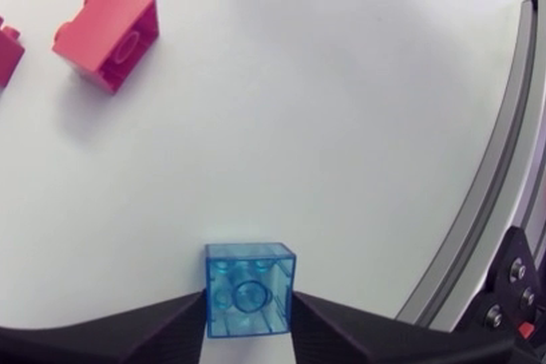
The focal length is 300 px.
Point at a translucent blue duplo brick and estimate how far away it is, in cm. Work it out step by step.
Position in the image: (249, 289)
Endpoints: (205, 290), (292, 290)
Apparent span = 292 − 205 = 87 px
Physical span ≈ 3.1 cm
Distance = focal length × physical span ÷ apparent span = 300 × 3.1 ÷ 87 = 10.7 cm
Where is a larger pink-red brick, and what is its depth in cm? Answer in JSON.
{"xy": [106, 38], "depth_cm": 7.2}
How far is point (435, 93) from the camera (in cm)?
13.6
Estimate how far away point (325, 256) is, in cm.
13.6
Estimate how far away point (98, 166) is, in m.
0.107
